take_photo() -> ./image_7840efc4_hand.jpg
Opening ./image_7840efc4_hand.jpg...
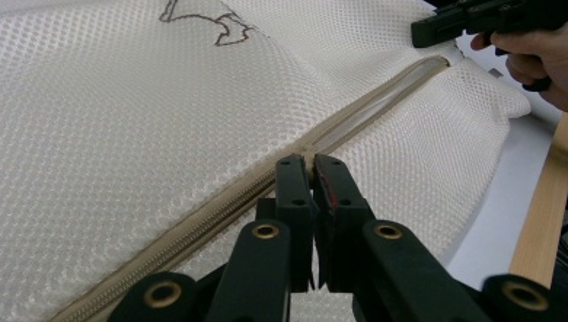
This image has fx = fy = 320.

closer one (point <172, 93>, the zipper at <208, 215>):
the zipper at <208, 215>
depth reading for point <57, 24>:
18cm
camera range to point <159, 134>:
16cm
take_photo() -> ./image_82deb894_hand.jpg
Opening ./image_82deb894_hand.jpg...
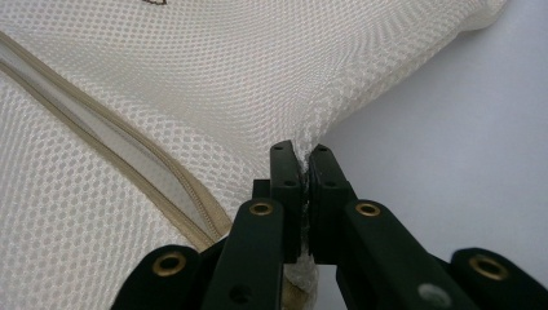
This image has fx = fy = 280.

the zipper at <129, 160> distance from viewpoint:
14cm
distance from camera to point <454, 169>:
17cm
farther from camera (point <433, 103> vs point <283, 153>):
point <433, 103>
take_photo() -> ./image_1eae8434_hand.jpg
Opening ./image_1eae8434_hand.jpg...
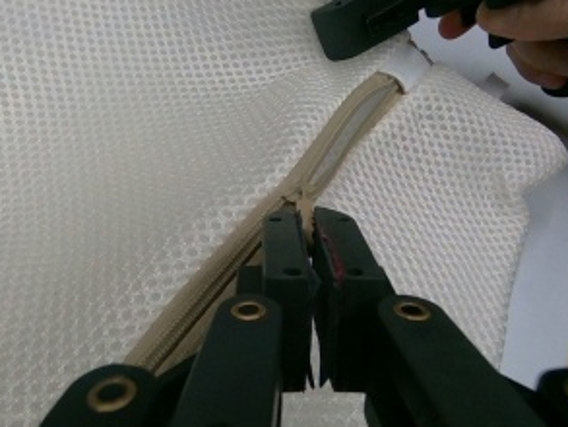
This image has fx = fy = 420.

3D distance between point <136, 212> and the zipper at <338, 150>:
8cm
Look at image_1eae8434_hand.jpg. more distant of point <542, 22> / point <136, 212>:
point <542, 22>
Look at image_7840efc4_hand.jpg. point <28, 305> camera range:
9cm
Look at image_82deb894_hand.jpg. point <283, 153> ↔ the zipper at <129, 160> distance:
8cm
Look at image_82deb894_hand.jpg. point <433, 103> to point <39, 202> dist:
23cm
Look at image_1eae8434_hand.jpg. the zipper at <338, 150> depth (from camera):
16cm
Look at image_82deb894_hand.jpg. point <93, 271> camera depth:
11cm
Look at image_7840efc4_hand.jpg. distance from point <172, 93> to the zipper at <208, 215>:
9cm
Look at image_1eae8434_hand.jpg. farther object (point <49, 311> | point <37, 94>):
point <37, 94>
